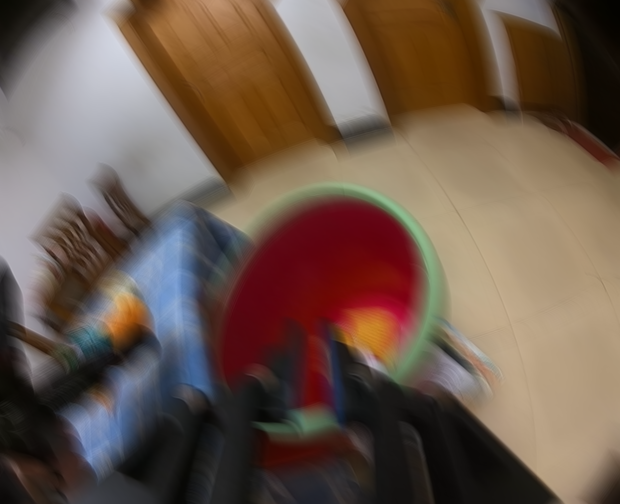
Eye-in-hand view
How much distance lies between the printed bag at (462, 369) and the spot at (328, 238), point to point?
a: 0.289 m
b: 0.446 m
a: 0.289 m
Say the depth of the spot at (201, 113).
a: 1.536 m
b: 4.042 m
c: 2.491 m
a: 1.536 m
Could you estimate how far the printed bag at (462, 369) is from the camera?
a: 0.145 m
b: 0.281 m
b: 0.281 m
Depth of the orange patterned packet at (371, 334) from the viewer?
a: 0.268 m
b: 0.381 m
b: 0.381 m
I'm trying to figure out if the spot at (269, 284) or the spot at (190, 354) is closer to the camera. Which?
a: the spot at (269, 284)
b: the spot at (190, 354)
b: the spot at (190, 354)
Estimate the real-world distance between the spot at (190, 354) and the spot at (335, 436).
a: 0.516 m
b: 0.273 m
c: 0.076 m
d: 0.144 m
b: 0.273 m
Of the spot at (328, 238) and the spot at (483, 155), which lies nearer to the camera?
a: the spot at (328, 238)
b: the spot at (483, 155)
a: the spot at (328, 238)
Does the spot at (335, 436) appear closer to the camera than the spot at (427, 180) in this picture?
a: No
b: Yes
b: Yes
